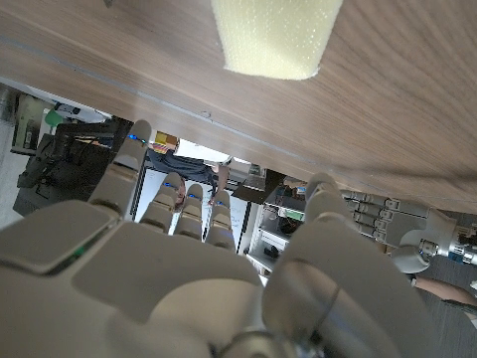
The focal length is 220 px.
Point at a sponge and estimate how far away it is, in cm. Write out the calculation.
Pixel: (274, 39)
Endpoints: (220, 40), (328, 40)
Span in pixels = 328 − 220 = 108 px
Physical span ≈ 7.1 cm
Distance from the camera = focal length × physical span ÷ span in pixels = 220 × 7.1 ÷ 108 = 14.5 cm
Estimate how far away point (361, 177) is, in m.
0.555
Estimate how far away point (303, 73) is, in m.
0.167
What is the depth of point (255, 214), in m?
2.649
